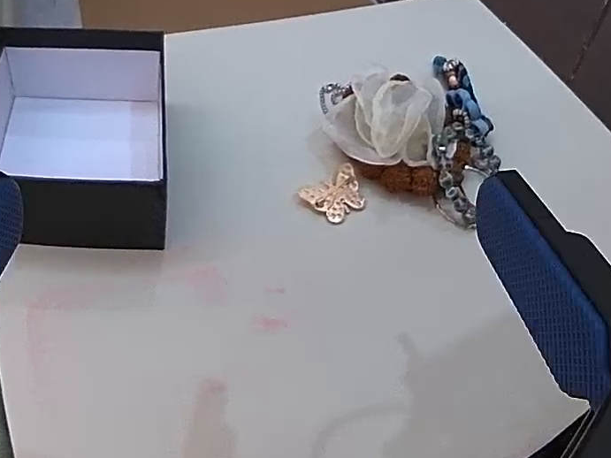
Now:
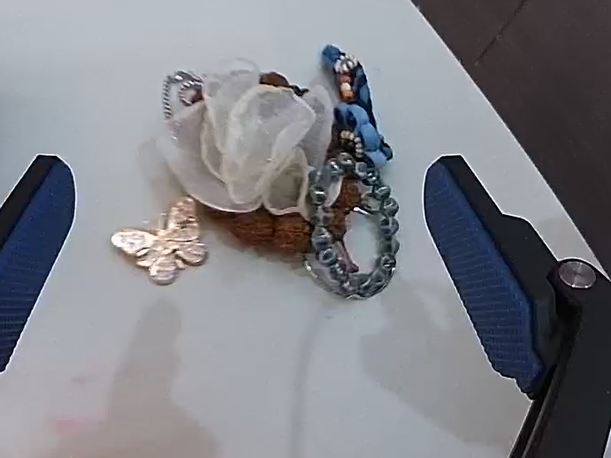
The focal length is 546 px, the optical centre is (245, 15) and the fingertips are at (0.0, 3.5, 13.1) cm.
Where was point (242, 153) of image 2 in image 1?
[384, 125]
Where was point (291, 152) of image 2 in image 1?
[418, 119]
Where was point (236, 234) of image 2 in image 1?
[385, 186]
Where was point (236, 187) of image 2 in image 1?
[382, 149]
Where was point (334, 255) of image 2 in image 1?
[457, 193]
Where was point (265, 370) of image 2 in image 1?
[413, 279]
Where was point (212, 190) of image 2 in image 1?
[366, 152]
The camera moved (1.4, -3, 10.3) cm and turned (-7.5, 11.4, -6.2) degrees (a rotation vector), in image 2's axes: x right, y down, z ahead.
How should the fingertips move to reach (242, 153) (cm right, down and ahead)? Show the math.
Match in image 1: (384, 125)
Lens distortion: small
Corrected for the turn = (384, 125) rotated by (7.5, -11.4, 6.2) degrees = (263, 58)
Parallax in y = 58 - 153 = -95 px
Pixels from centre = 58 - 15 = 43 px
Depth = (focal length * move down - pixels from centre * move ahead) / parallax = (546 * (-3) - 43 * 10.3) / (-95) = (-1638 - 442.9) / (-95) = -2080.9 / (-95) = 21.9 cm
Right of the camera = (x - centre x) * depth / focal length = (242 - 245) * 21.9 / 546 = -0.1 cm
Down from the camera = (y - centre y) * depth / focal length = (153 - 15) * 21.9 / 546 = 5.5 cm
From the fingertips = (right, down, depth) - fingertips = (-0.1, 5.5, 21.9) - (0.0, 3.5, 13.1) = (-0.1, 2.0, 8.8) cm
Between the fingers? no
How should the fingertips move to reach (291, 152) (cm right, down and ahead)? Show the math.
Match in image 1: (418, 119)
Lens distortion: small
Corrected for the turn = (418, 119) rotated by (7.5, -11.4, 6.2) degrees = (295, 55)
Parallax in y = 55 - 152 = -97 px
Pixels from centre = 55 - 15 = 40 px
Depth = (focal length * move down - pixels from centre * move ahead) / parallax = (546 * (-3) - 40 * 10.3) / (-97) = (-1638 - 412) / (-97) = -2050 / (-97) = 21.1 cm
Right of the camera = (x - centre x) * depth / focal length = (291 - 245) * 21.1 / 546 = 1.8 cm
Down from the camera = (y - centre y) * depth / focal length = (152 - 15) * 21.1 / 546 = 5.3 cm
From the fingertips = (right, down, depth) - fingertips = (1.8, 5.3, 21.1) - (0.0, 3.5, 13.1) = (1.8, 1.8, 8.0) cm
Between the fingers? no
